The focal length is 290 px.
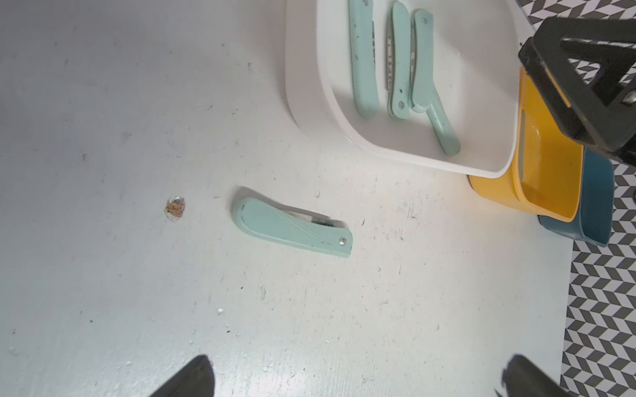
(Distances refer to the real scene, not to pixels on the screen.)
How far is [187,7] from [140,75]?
0.05m

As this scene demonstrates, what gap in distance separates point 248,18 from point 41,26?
0.11 metres

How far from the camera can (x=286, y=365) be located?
9.14 inches

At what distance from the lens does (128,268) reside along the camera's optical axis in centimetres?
17.4

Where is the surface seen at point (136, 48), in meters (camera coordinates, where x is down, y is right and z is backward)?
(-0.080, -0.102, -0.174)

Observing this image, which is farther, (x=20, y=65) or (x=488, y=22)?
(x=488, y=22)

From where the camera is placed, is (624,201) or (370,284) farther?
(624,201)

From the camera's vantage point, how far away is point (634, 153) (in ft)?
0.52

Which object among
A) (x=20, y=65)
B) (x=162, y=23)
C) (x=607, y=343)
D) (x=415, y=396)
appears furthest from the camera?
(x=607, y=343)

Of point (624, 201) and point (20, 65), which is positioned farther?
point (624, 201)

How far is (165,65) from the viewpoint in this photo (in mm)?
182

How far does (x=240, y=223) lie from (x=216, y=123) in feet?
0.21

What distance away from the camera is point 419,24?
0.30 m

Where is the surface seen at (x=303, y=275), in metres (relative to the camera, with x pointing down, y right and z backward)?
(0.058, -0.010, -0.240)

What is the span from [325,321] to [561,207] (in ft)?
1.44

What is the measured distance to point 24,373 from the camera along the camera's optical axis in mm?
153

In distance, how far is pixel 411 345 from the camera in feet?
1.05

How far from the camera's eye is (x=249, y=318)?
0.21m

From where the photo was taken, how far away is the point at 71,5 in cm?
15.9

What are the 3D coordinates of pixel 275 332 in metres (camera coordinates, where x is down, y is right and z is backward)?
(0.094, -0.031, -0.226)

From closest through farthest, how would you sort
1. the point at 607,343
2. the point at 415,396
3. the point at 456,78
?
the point at 415,396 → the point at 456,78 → the point at 607,343

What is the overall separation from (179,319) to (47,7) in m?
0.17

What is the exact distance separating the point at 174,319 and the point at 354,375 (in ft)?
0.56
